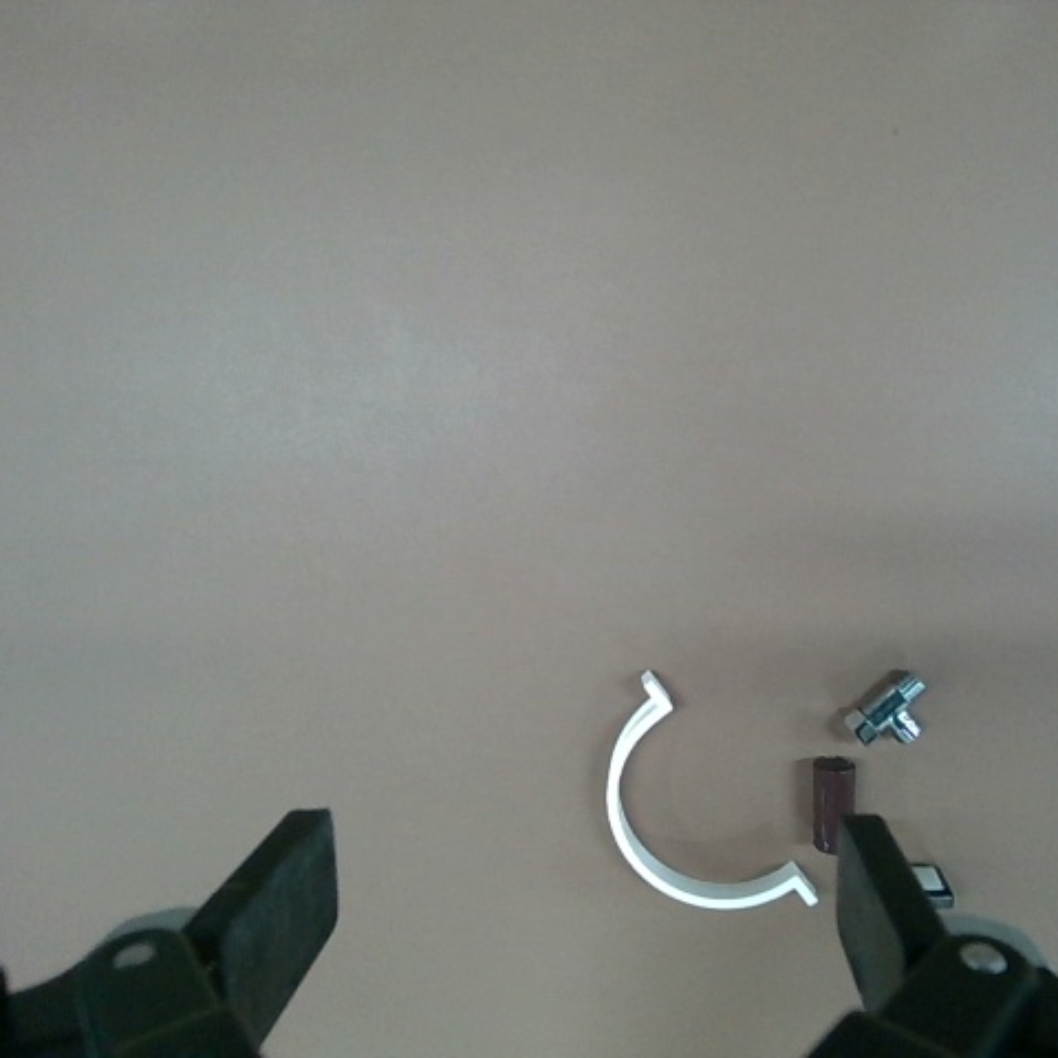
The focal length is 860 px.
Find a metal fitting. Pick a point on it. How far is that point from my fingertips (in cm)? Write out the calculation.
Where the fingertips would meet: pixel (585, 861), depth ≈ 16.4 cm
Metal fitting: pixel (884, 710), depth ≈ 58.3 cm
Forward = object depth - fingertip depth = 58.3 - 16.4 = 41.9 cm
Right of the fingertips ≈ 17.8 cm
Down from the fingertips ≈ 5.6 cm
Straight-line distance = √(forward² + right² + down²) = √(41.9² + 17.8² + 5.6²) = 45.9 cm
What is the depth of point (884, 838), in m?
0.138
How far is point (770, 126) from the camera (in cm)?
56.8
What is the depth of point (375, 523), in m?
0.598
